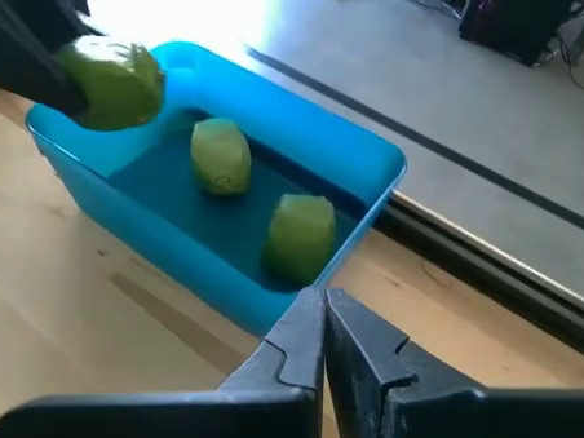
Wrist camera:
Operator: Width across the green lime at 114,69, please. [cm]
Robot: 3.7
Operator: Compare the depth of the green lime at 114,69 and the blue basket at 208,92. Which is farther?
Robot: blue basket
